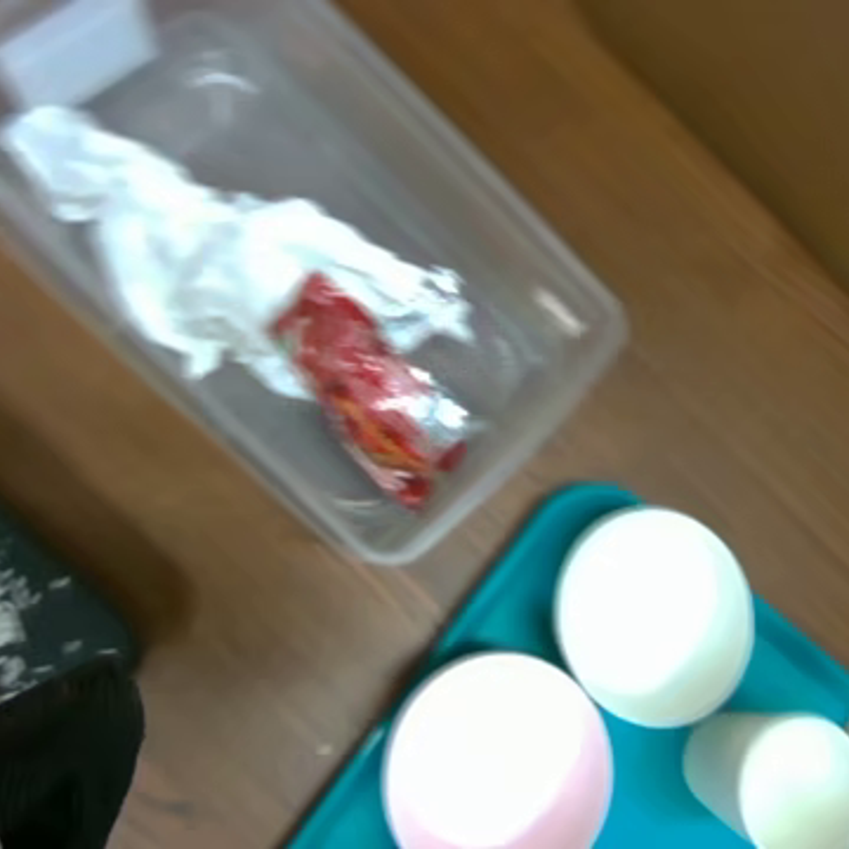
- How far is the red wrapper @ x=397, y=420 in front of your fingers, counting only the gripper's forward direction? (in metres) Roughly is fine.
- 0.32 m
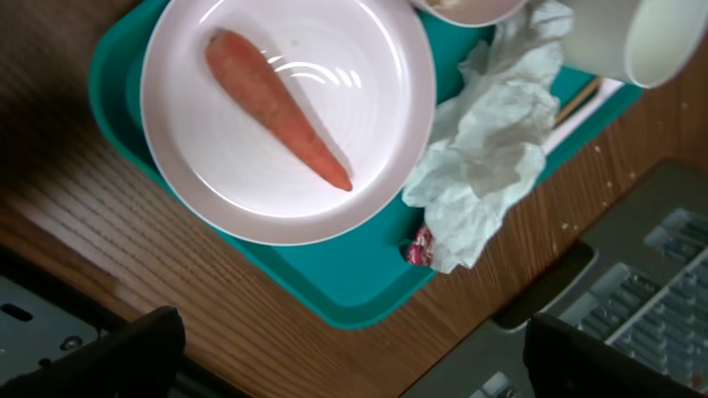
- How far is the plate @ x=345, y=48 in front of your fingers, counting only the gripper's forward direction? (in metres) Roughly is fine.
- 0.18 m
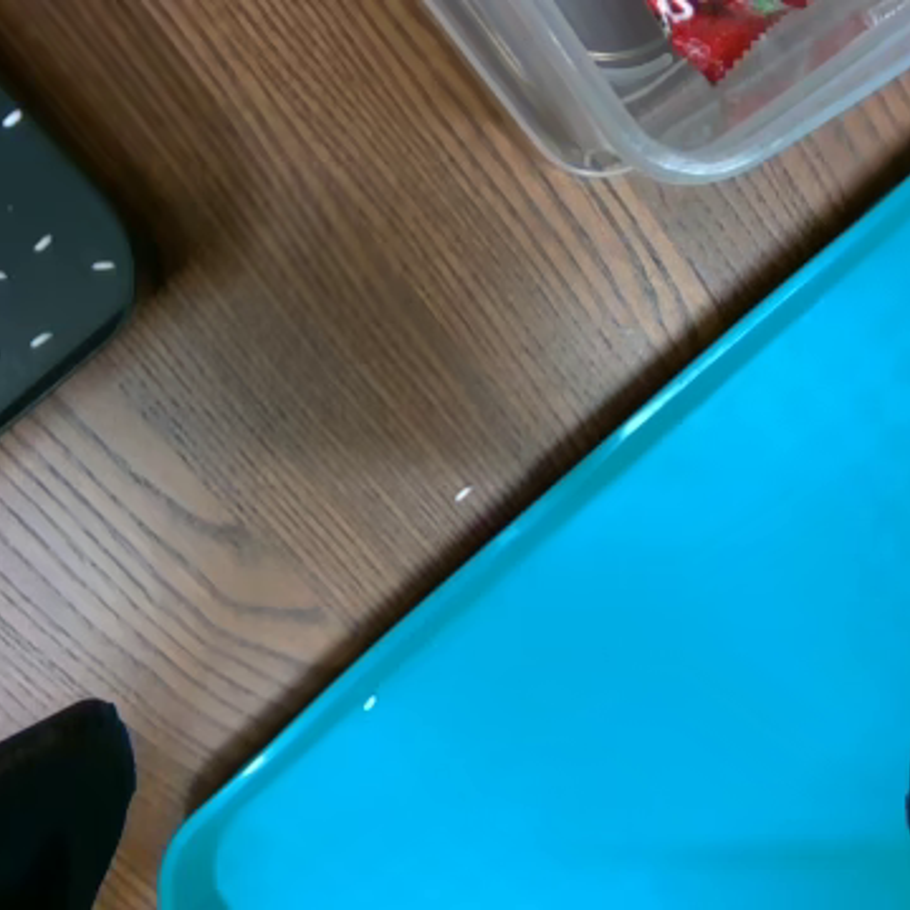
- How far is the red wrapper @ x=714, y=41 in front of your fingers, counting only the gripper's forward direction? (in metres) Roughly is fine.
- 0.15 m
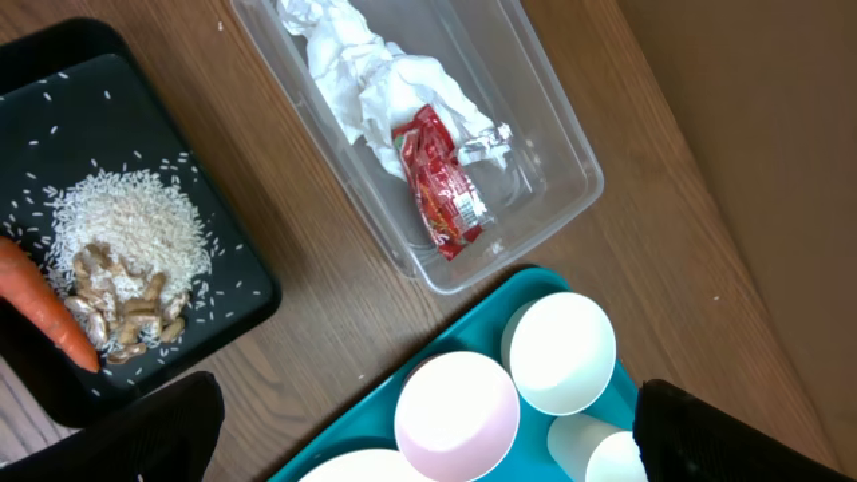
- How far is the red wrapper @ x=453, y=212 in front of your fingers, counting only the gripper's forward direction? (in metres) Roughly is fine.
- 0.31 m
